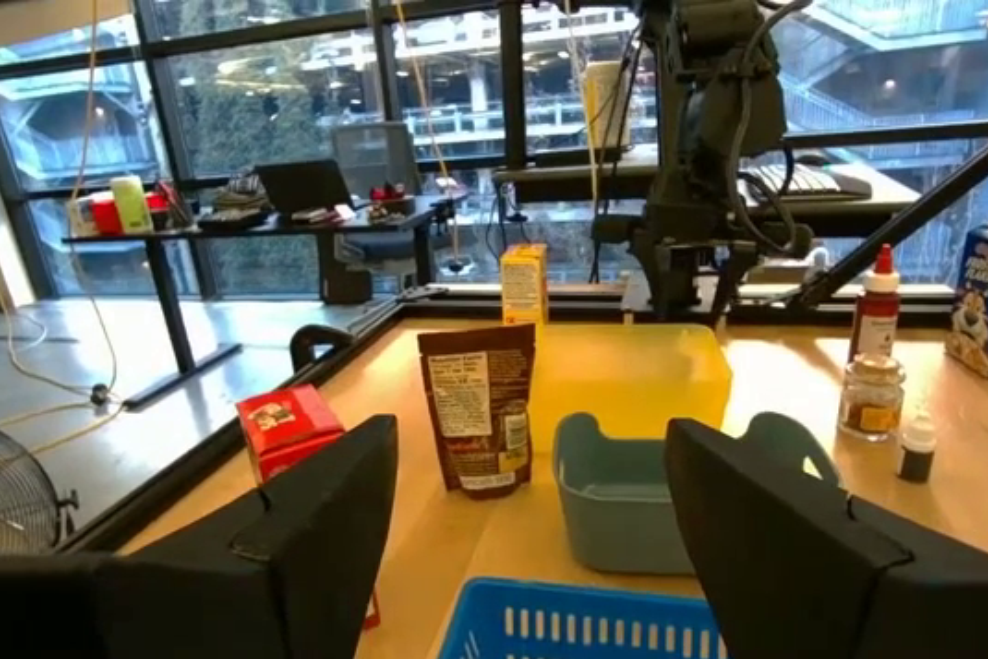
The brown packet measures 7 cm across.
Measured from the camera, the farther of the red carton @ column 290, row 423 and the yellow carton @ column 525, row 259 is the yellow carton.
The image puts the red-capped bottle at a depth of 54 cm.
